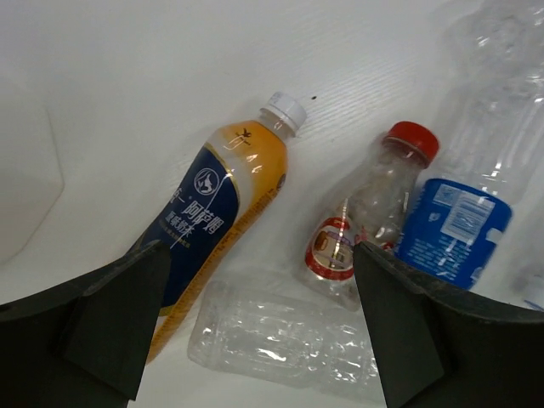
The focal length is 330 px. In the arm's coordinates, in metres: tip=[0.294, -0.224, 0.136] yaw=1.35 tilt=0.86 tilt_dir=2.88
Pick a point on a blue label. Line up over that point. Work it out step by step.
Blue label: pixel (456, 224)
Where the gripper would land: (260, 224)
Gap right in the picture ≈ 0.137 m
Gap up in the picture ≈ 0.003 m
Picture right, in the arm's axes = (cos(yaw), sin(yaw)) = (cos(1.35), sin(1.35)) = (0.219, 0.976)
Picture up, in the arm's axes = (-sin(yaw), cos(yaw)) = (-0.976, 0.219)
Move = gap right * picture right + gap up * picture up = 0.137 * (0.219, 0.976) + 0.003 * (-0.976, 0.219) = (0.027, 0.134) m
New position = tip + move = (0.294, -0.224) + (0.027, 0.134) = (0.321, -0.090) m
Distance to move = sqrt(0.027^2 + 0.134^2) = 0.137 m
Already lined up (within 0.02 m)? 0.137 >= 0.02, so no
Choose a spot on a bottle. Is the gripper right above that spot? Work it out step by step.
Bottle: pixel (371, 212)
Where the gripper would land: (260, 224)
Gap right in the picture ≈ 0.082 m
Gap up in the picture ≈ 0.011 m
Picture right, in the arm's axes = (cos(yaw), sin(yaw)) = (cos(1.35), sin(1.35)) = (0.219, 0.976)
Picture up, in the arm's axes = (-sin(yaw), cos(yaw)) = (-0.976, 0.219)
Move = gap right * picture right + gap up * picture up = 0.082 * (0.219, 0.976) + 0.011 * (-0.976, 0.219) = (0.007, 0.082) m
New position = tip + move = (0.294, -0.224) + (0.007, 0.082) = (0.301, -0.142) m
Distance to move = sqrt(0.007^2 + 0.082^2) = 0.082 m
Lined up (within 0.02 m)? 0.082 >= 0.02, so no
